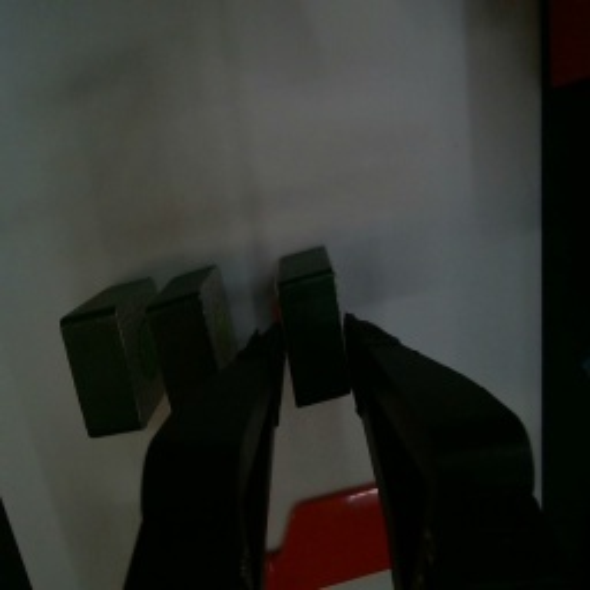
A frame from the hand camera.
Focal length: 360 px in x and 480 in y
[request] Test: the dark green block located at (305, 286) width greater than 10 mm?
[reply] Yes.
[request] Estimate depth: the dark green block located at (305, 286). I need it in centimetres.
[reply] I'd say 13.0 cm.
